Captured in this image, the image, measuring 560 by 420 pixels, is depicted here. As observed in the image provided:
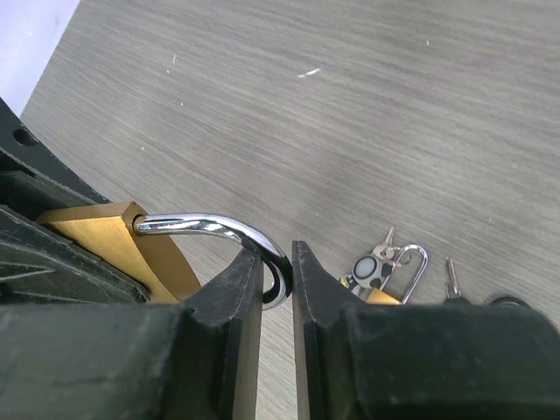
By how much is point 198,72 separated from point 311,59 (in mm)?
143

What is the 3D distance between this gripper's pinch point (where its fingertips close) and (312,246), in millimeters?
171

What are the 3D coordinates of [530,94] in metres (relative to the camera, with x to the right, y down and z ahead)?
(0.199, -0.091, 0.270)

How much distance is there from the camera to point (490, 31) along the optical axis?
29.0 cm

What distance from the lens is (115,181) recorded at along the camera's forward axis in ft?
1.401

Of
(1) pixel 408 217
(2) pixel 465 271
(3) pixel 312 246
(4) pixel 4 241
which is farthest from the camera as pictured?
(3) pixel 312 246

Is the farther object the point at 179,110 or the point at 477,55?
the point at 179,110

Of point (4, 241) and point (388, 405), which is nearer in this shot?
point (388, 405)

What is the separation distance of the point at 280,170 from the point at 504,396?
319 millimetres

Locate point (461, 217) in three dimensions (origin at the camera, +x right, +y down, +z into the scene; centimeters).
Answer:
(14.5, 0.6, 27.4)

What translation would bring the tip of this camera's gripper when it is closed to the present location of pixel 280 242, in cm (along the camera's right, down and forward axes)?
(0.2, 1.4, 17.9)

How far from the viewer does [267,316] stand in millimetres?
321

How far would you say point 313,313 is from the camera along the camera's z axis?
72mm

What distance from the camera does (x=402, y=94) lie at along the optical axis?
31.0 centimetres

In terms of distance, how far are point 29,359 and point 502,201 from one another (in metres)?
0.305

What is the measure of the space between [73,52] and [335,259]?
50.2 centimetres

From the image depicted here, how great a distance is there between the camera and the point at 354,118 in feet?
1.060

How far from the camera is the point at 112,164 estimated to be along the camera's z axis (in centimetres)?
43.5

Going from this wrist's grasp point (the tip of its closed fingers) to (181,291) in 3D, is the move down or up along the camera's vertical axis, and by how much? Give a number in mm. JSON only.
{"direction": "down", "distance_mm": 19}

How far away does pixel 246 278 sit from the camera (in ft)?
0.326

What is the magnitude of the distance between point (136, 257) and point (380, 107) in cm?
26.0

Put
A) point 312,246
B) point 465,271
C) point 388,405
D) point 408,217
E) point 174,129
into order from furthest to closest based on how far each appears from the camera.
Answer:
point 174,129 > point 312,246 > point 408,217 > point 465,271 > point 388,405

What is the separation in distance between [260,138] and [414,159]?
15.4 centimetres

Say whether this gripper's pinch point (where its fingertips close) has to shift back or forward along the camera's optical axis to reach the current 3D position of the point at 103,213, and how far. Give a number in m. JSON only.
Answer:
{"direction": "back", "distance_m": 0.018}

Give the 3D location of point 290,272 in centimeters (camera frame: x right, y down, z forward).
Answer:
(0.3, 2.4, 13.1)

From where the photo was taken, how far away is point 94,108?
469 mm
